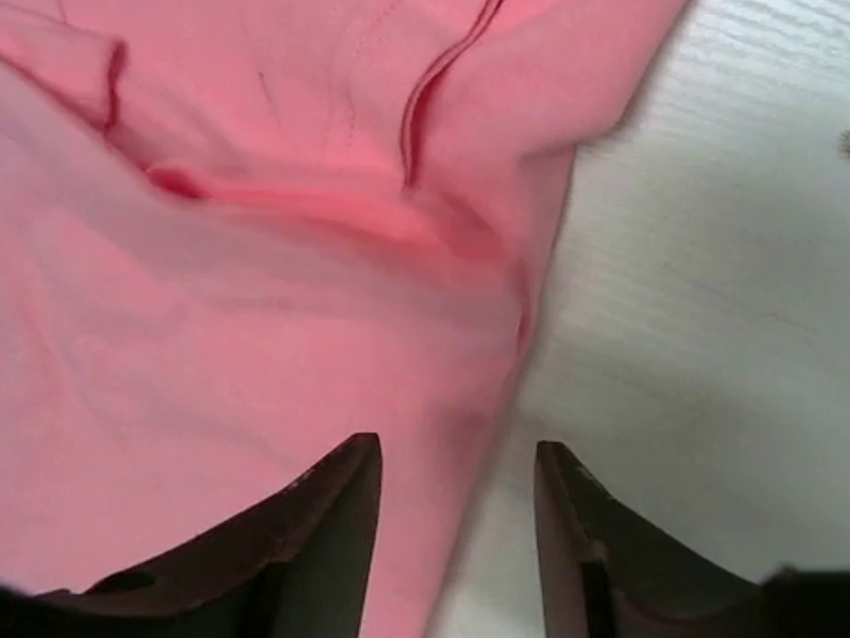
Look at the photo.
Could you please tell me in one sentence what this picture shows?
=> A pink garment, which looks like a shirt, lies partly folded on a pale surface, with the dark jaws of a gripper at the bottom of the view.
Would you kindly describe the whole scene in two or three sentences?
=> The camera looks down at a piece of pink clothing that covers the left and upper parts of the view, with visible folds and seams. To the right is a pale, whitish-grey surface with faint streaks and a small brownish spot near the edge. Two dark gripper jaws reach in from the bottom, with a gap between them.
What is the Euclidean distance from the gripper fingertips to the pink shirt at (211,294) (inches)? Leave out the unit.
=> 4.4
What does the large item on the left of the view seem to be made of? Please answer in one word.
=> Fabric
